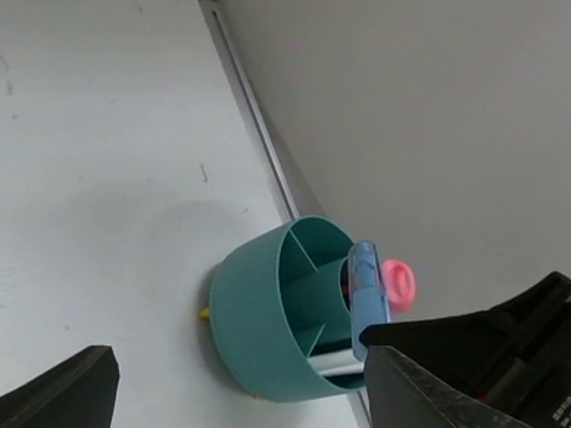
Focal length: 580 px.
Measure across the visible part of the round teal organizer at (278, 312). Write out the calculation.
Actual size ≈ 13.8 cm
Opposite edges: (277, 228), (290, 401)
Size in the image = √((290 - 277)² + (401 - 228)²) = 173 px
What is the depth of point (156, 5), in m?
0.552
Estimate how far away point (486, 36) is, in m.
0.552
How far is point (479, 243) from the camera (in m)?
0.598
